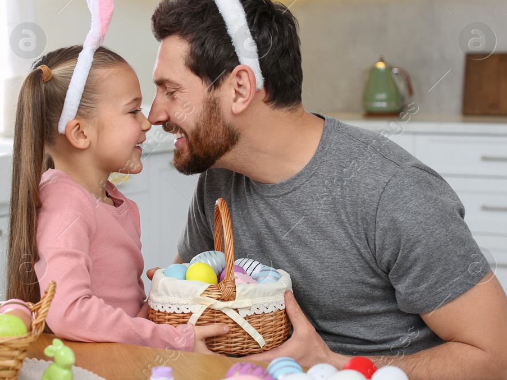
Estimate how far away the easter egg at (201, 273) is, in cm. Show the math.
Endpoints: (185, 274), (217, 280)
True size ≈ 4.2 cm
Size in the image = √((217 − 185)² + (280 − 274)²) = 33 px
Focal length ≈ 1950 px
Depth = focal length × true size / size in the image = 1950 × 4.2 / 33 = 248.2 cm
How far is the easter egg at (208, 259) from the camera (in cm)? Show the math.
Endpoints: (190, 262), (225, 262)
True size ≈ 4.7 cm
Size in the image = 225 − 190 = 35 px
Depth = focal length × true size / size in the image = 1950 × 4.7 / 35 = 261.9 cm
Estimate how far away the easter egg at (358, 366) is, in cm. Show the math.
Endpoints: (348, 360), (375, 371)
True size ≈ 3.1 cm
Size in the image = √((375 − 348)² + (371 − 360)²) = 29 px
Depth = focal length × true size / size in the image = 1950 × 3.1 / 29 = 208.4 cm
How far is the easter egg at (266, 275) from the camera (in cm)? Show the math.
Endpoints: (252, 276), (279, 273)
True size ≈ 3.5 cm
Size in the image = √((279 − 252)² + (276 − 273)²) = 27 px
Depth = focal length × true size / size in the image = 1950 × 3.5 / 27 = 252.8 cm
